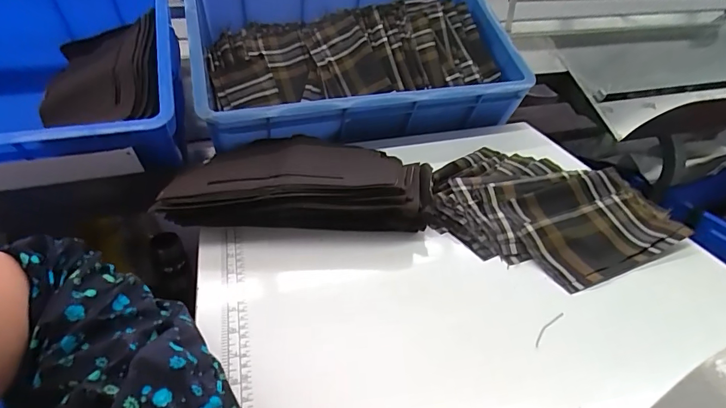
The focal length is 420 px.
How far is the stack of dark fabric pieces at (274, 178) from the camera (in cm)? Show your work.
Edges: (159, 193), (431, 200)
Actual span ~ 33.8 cm
Span in pixels = sqrt((431 - 159)**2 + (200 - 193)**2) = 272 px
Depth = focal length * actual span / span in pixels = 420 * 33.8 / 272 = 52.2 cm
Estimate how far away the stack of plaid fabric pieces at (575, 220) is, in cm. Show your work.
Edges: (432, 191), (691, 235)
Actual span ~ 31.5 cm
Span in pixels = sqrt((691 - 432)**2 + (235 - 191)**2) = 263 px
Depth = focal length * actual span / span in pixels = 420 * 31.5 / 263 = 50.3 cm
